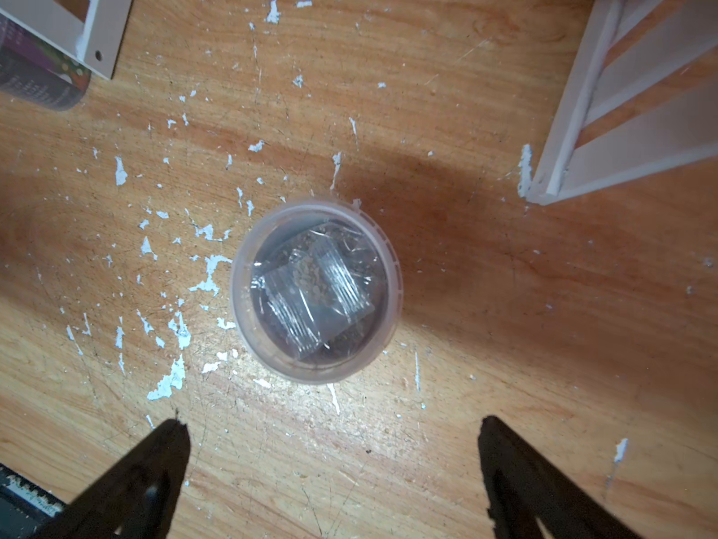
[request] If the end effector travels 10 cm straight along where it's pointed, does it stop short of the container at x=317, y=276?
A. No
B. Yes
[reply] A. No
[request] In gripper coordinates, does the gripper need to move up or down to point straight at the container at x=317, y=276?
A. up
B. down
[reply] A. up
